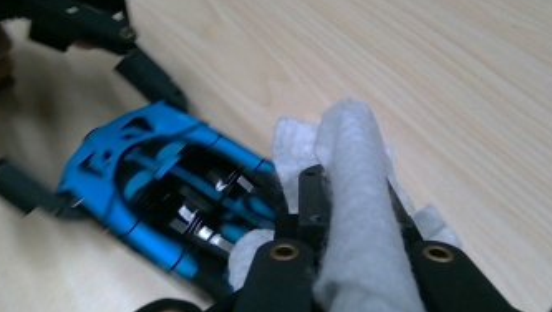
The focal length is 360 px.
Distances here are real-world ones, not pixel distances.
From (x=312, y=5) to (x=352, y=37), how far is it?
0.149 ft

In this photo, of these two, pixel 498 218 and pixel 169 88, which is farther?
pixel 169 88

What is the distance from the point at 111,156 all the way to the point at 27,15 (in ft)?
0.23

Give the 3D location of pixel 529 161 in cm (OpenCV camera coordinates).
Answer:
(13.6, 0.3, 18.3)

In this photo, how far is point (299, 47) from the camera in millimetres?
244

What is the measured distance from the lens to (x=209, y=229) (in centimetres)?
14.3

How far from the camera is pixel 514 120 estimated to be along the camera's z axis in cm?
20.0

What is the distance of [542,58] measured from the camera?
0.748 feet

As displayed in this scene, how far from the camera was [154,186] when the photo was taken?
0.15m

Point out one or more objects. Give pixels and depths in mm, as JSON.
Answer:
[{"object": "white wipe", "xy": [358, 243], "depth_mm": 65}]

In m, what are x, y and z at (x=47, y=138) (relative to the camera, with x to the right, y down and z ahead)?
(-0.126, -0.009, 0.209)

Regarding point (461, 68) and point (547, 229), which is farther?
point (461, 68)

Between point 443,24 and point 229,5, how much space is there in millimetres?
157

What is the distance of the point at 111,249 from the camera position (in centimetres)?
16.9

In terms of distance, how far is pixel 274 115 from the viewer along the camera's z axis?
8.30 inches

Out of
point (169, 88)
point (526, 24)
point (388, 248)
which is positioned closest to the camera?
point (388, 248)

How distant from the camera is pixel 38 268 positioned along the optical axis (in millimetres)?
166

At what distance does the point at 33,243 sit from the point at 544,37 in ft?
1.09
